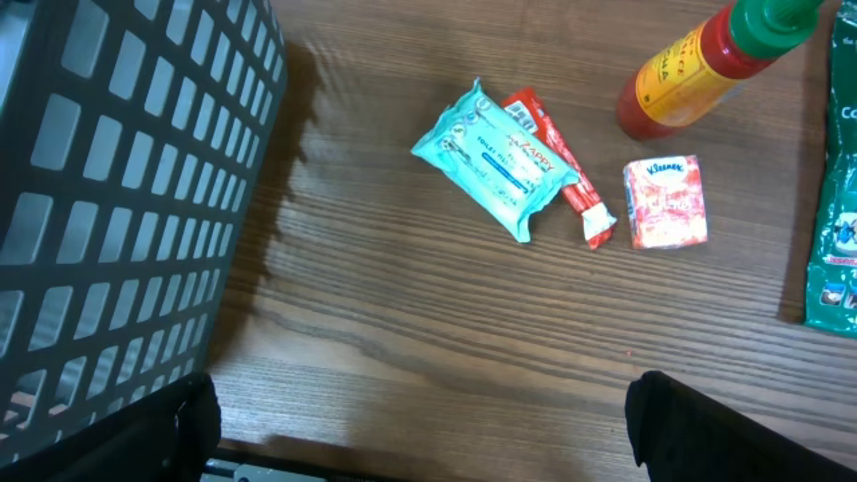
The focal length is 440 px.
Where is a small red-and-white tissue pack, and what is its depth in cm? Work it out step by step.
Pixel: (666, 201)
Edges: (660, 158), (671, 247)
Apparent size = √((671 − 660)² + (247 − 158)²) = 90 px
Actual size ≈ 7.4 cm
Distance = focal length × actual size ÷ apparent size = 440 × 7.4 ÷ 90 = 36.2 cm
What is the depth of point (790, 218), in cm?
38.1
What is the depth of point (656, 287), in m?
0.38
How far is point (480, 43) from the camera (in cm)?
39.6
